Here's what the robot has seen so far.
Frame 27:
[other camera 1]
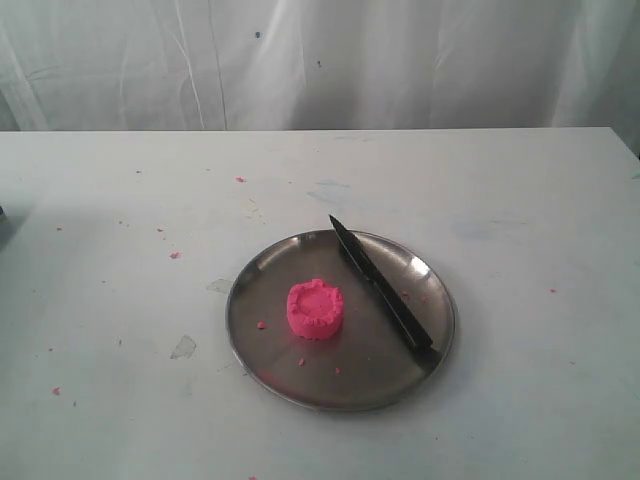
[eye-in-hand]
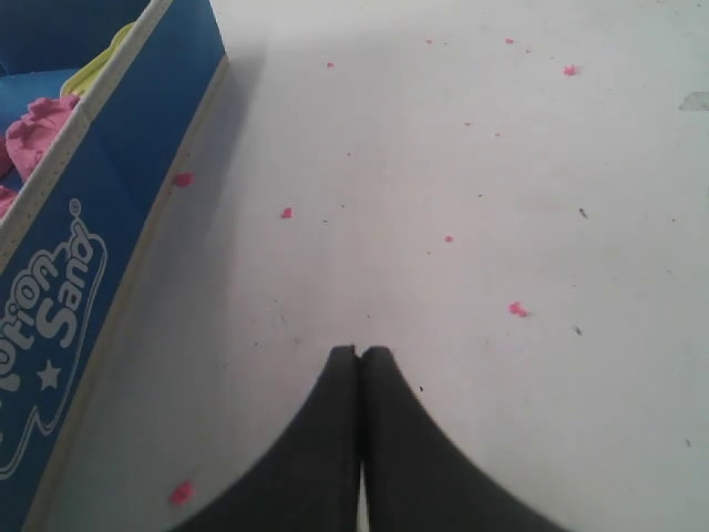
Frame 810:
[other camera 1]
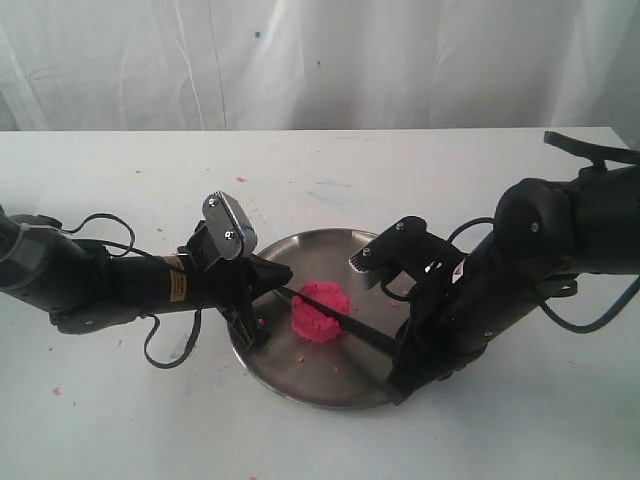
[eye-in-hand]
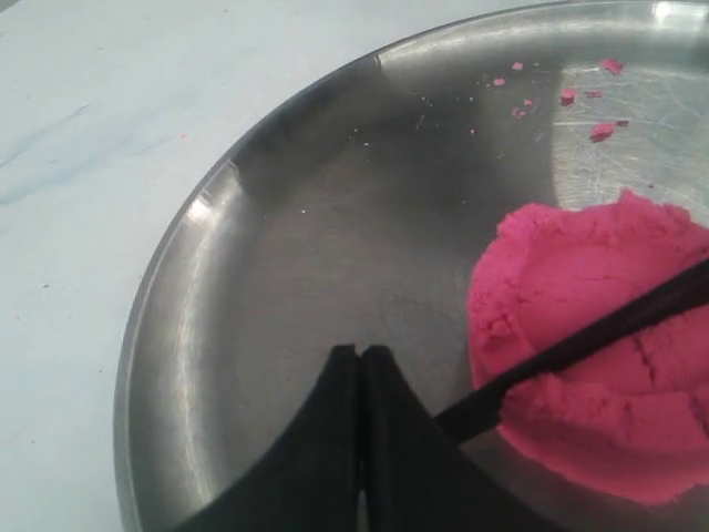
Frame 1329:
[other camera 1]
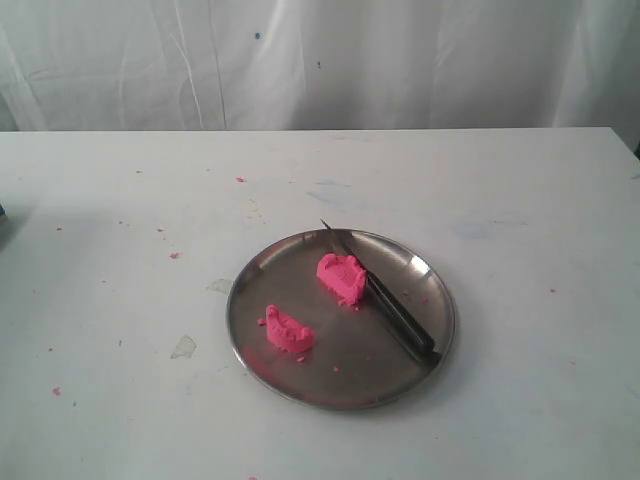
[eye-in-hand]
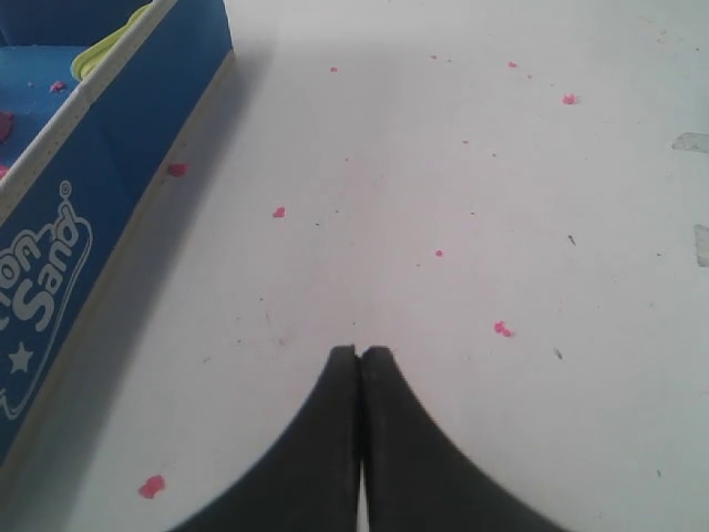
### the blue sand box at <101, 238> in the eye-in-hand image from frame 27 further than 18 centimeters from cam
yep

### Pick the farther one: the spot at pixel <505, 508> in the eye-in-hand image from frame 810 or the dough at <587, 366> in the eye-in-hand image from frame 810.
It would be the dough at <587, 366> in the eye-in-hand image from frame 810.

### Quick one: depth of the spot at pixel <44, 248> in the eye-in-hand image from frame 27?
About 23.8 centimeters from the camera.

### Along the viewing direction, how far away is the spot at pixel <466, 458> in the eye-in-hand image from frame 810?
That's 7.6 centimeters.

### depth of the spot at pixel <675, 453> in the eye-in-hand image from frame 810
Roughly 10.9 centimeters.

